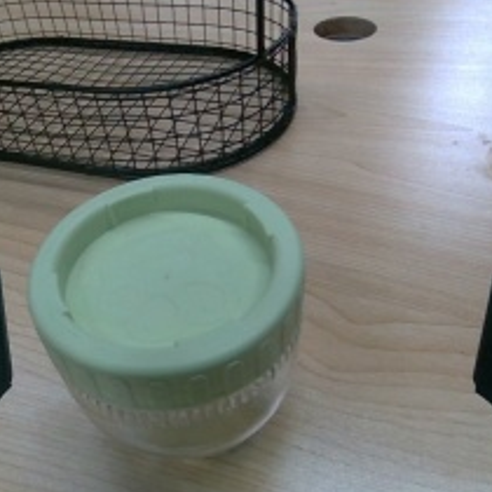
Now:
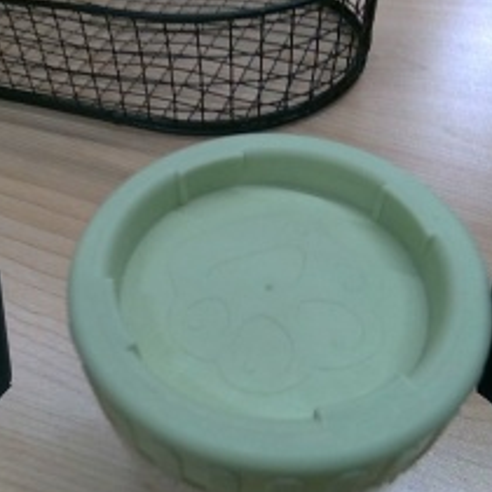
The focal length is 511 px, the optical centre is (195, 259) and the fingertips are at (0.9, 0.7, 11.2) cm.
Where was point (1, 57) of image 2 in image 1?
out of view
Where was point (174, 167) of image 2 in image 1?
[104, 201]
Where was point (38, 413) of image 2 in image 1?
[27, 400]
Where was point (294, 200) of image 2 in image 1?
[191, 219]
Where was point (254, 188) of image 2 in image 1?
[165, 213]
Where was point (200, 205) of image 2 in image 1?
[126, 226]
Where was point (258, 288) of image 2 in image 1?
[160, 277]
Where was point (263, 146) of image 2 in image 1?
[167, 183]
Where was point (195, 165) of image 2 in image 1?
[119, 199]
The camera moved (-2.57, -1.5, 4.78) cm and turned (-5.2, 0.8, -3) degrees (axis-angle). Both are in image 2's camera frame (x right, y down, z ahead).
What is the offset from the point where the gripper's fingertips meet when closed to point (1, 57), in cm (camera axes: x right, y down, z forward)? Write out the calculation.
In image 1: out of view, so can't triangulate
Depth ~ 29.2 cm
Right of the camera = (x - centre x) * depth / focal length = (1 - 195) * 29.2 / 511 = -11.1 cm
Down from the camera = (y - centre y) * depth / focal length = (57 - 259) * 29.2 / 511 = -11.5 cm
From the fingertips = (right, down, depth) - fingertips = (-11.1, -11.5, 29.2) - (0.9, 0.7, 11.2) = (-12.0, -12.2, 18.0) cm
Between the fingers? no
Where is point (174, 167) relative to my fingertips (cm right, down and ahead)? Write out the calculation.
In image 1: (104, 201)
Lens distortion: small
Corrected for the turn = (104, 201) rotated by (5.2, -0.8, 3) degrees = (100, 148)
Shift in x = 100 - 174 = -74 px
Pixels from centre = 100 - 195 = -95 px
Depth = (focal length * move right - pixels from centre * move ahead) / shift = (511 * (-2.57) - (-95) * 4.78) / (-74) = (-1313.27 - (-454.1)) / (-74) = -859.17 / (-74) = 11.6 cm
Right of the camera = (x - centre x) * depth / focal length = (174 - 195) * 11.6 / 511 = -0.5 cm
Down from the camera = (y - centre y) * depth / focal length = (167 - 259) * 11.6 / 511 = -2.1 cm
From the fingertips = (right, down, depth) - fingertips = (-0.5, -2.1, 11.6) - (0.9, 0.7, 11.2) = (-1.4, -2.8, 0.4) cm
Between the fingers? no
